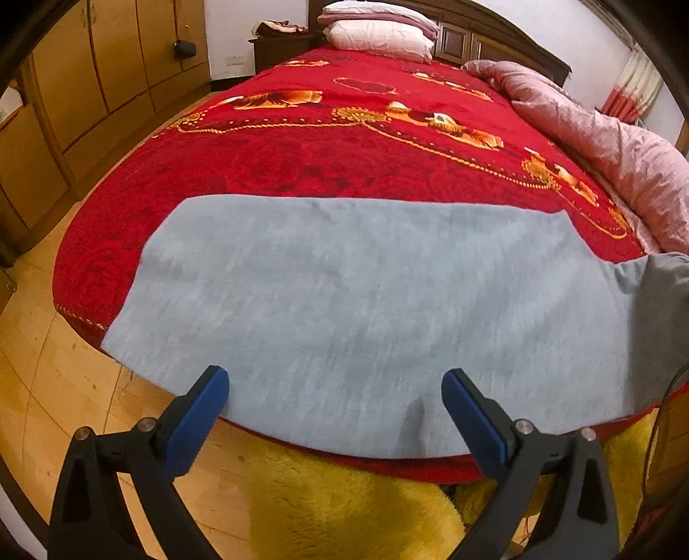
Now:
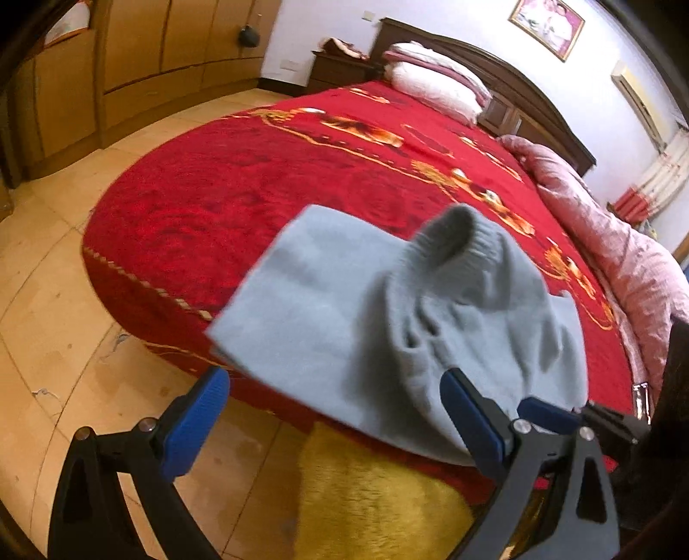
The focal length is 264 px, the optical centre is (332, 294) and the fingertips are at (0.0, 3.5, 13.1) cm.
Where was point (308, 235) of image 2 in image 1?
[171, 232]
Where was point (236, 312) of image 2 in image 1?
[120, 324]
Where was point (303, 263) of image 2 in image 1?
[168, 261]
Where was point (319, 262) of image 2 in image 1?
[184, 255]
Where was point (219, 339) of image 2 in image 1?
[109, 349]
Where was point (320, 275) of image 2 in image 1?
[186, 267]
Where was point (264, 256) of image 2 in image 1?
[138, 266]
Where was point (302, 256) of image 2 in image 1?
[166, 255]
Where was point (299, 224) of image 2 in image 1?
[164, 224]
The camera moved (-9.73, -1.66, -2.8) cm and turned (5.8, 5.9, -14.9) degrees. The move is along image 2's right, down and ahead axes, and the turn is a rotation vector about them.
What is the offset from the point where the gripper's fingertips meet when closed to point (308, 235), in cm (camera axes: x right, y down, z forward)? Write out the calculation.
In image 1: (171, 232)
Lens distortion: too large to triangulate
Depth by eye ≈ 17.8 cm
Right of the camera = (x - centre x) · depth / focal length = (308 - 332) · 17.8 / 264 = -1.6 cm
Down from the camera = (y - centre y) · depth / focal length = (235 - 294) · 17.8 / 264 = -4.0 cm
Offset = (right, down, depth) - fingertips = (-1.6, -4.0, 17.8) - (0.0, 3.5, 13.1) = (-1.6, -7.5, 4.7) cm
Would the fingertips close on that exact spot? no
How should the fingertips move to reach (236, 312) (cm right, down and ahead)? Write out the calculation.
In image 1: (120, 324)
Lens distortion: too large to triangulate
Depth by eye ≈ 14.1 cm
Right of the camera ≈ -5.4 cm
Down from the camera ≈ 1.1 cm
Offset = (right, down, depth) - fingertips = (-5.4, 1.1, 14.1) - (0.0, 3.5, 13.1) = (-5.4, -2.4, 1.0) cm
Would the fingertips close on that exact spot? no
